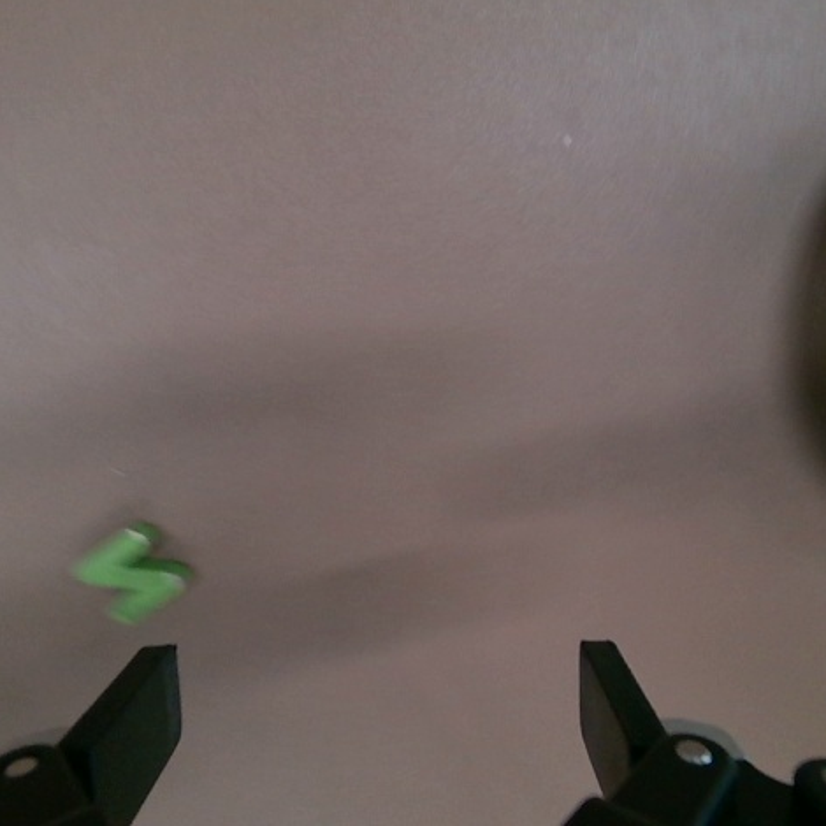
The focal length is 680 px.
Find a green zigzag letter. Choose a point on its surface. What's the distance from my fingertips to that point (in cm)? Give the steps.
Where the fingertips would meet: pixel (378, 654), depth: about 16.4 cm
Green zigzag letter: pixel (130, 577), depth: about 26.1 cm
Ahead = object depth - fingertip depth = 26.1 - 16.4 = 9.7 cm
Right of the fingertips: about -10.2 cm
Down from the fingertips: about 0.6 cm
Distance = sqrt(ahead^2 + right^2 + down^2) = sqrt(9.7^2 + (-10.2)^2 + 0.6^2) = 14.1 cm
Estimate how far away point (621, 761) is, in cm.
11.7
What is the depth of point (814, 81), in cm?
22.4
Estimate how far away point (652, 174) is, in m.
0.232
